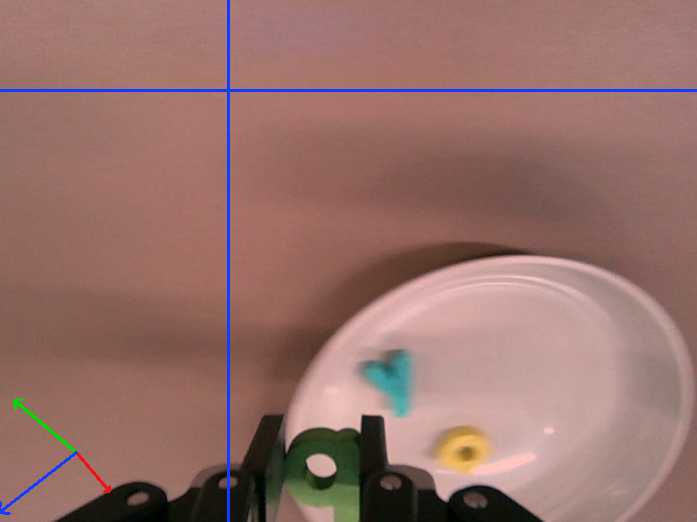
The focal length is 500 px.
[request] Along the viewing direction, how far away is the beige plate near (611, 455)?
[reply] 10.6 inches
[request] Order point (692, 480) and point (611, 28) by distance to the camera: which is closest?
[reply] Point (611, 28)
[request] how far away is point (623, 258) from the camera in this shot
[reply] 9.4 inches
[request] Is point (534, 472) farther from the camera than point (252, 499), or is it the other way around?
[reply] Point (534, 472)
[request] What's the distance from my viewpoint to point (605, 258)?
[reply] 9.4 inches
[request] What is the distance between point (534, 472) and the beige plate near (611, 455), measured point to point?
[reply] 1.7 inches
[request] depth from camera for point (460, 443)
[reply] 10.2 inches
